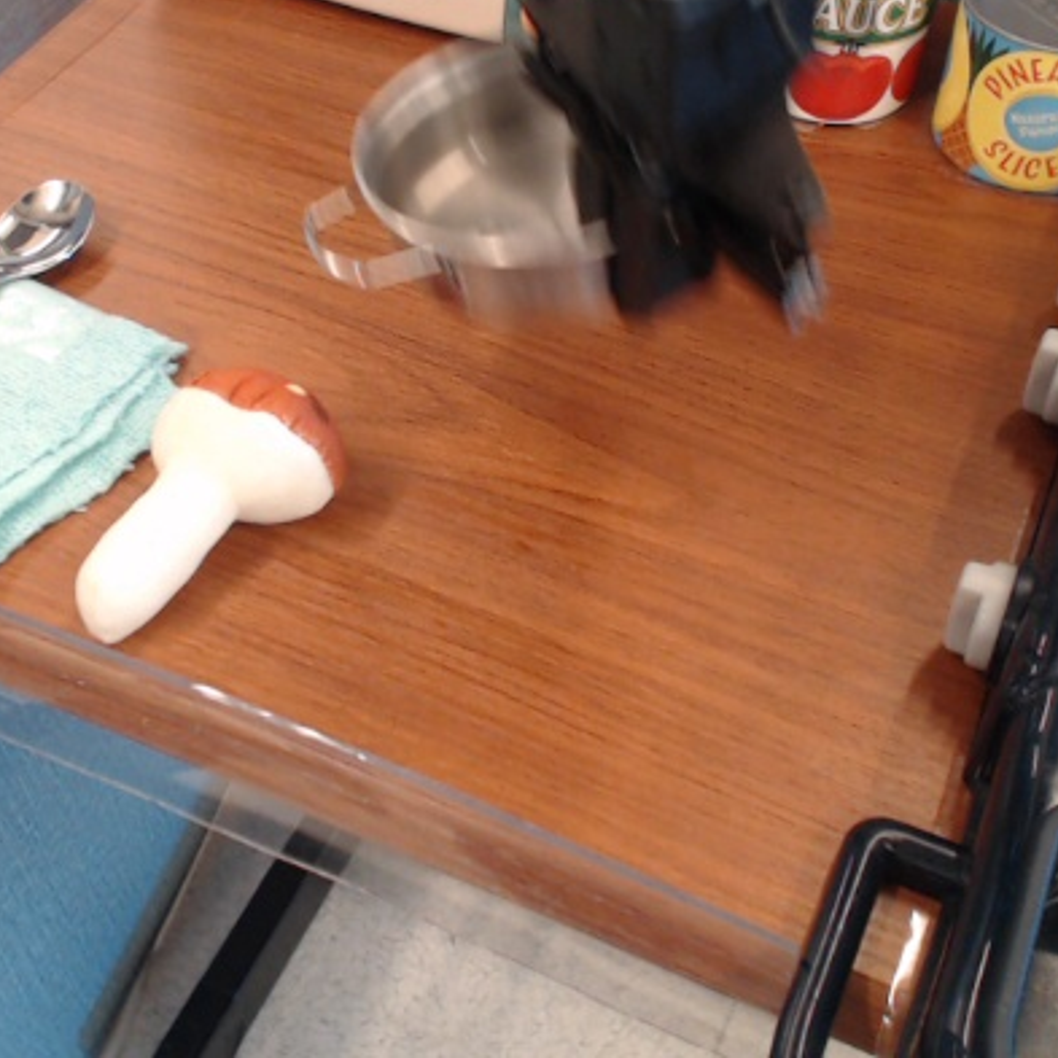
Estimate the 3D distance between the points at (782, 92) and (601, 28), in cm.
4.4
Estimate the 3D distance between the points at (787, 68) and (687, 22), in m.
0.04
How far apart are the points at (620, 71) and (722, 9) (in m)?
0.03
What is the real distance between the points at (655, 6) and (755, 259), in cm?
6.3
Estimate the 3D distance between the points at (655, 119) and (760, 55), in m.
0.03
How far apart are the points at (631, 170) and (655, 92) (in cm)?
4.3
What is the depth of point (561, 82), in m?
0.40
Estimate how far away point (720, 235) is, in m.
0.38
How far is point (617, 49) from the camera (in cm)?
35.9
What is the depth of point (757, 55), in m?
0.36
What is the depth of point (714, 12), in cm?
34.2
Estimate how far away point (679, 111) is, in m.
0.36
